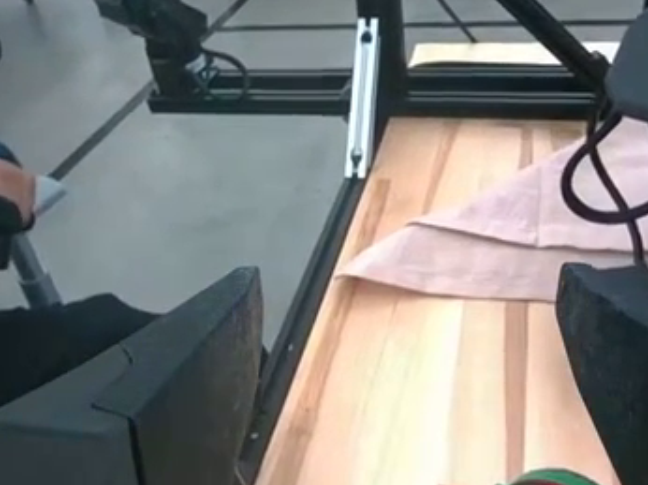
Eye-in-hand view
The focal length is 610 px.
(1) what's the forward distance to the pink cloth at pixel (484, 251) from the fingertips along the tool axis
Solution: 304 mm
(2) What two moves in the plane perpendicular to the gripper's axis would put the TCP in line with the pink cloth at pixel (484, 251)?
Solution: right by 85 mm; down by 149 mm
